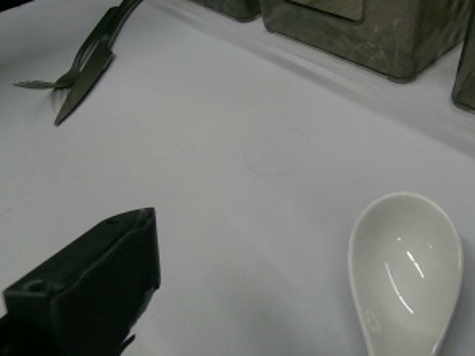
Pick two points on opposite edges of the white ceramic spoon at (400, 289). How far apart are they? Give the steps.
Real size ≈ 3.9 cm
Opposite edges: (353, 289), (458, 289)
Size in pixels = 458 - 353 = 105 px
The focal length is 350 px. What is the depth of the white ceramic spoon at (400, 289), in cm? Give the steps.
Depth = focal length × real size / size in pixels = 350 × 3.9 / 105 = 13.0 cm
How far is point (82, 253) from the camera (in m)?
0.065
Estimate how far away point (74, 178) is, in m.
0.218
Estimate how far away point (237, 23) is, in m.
0.321
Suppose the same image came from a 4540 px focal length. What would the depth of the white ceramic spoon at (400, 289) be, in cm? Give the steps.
Depth = focal length × real size / size in pixels = 4540 × 3.9 / 105 = 168.6 cm
